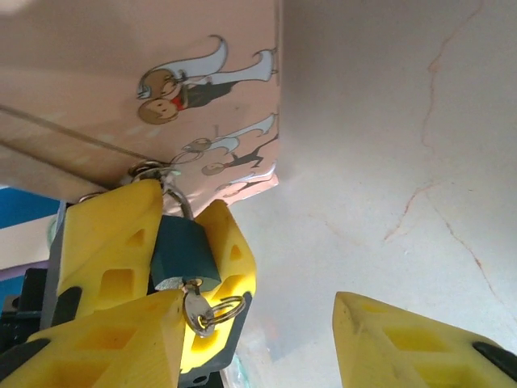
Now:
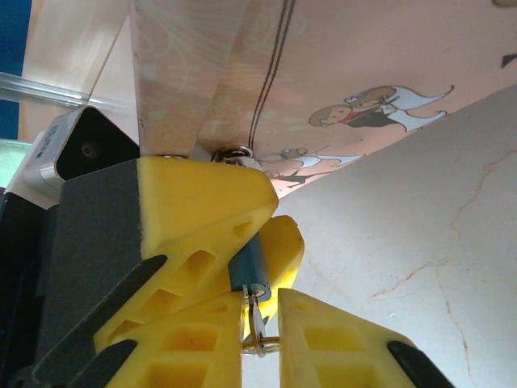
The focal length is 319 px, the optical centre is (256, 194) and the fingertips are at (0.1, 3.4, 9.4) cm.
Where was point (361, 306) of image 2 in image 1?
[380, 253]
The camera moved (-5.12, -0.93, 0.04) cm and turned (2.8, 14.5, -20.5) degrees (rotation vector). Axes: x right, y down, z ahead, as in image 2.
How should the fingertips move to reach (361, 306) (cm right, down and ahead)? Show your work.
In image 1: (380, 253)
Lens distortion: small
Corrected for the turn = (380, 253) rotated by (-2.8, -14.5, 20.5) degrees = (267, 290)
Disparity in x = 267 − 361 = -94 px
Pixels from centre = 267 − 256 = 11 px
Depth = (focal length × move right − pixels from centre × move ahead) ÷ disparity = (319 × (-5.12) − 11 × 0.04) ÷ (-94) = (-1633.28 − 0.44) ÷ (-94) = -1633.72 ÷ (-94) = 17.4 cm
Right of the camera = (x − centre x) × depth ÷ focal length = (361 − 256) × 17.4 ÷ 319 = 5.7 cm
Down from the camera = (y − centre y) × depth ÷ focal length = (306 − 194) × 17.4 ÷ 319 = 6.1 cm
From the fingertips = (right, down, depth) − fingertips = (5.7, 6.1, 17.4) − (0.1, 3.4, 9.4) = (5.6, 2.7, 8.0) cm
If I closed now, would that point be between the fingertips? no
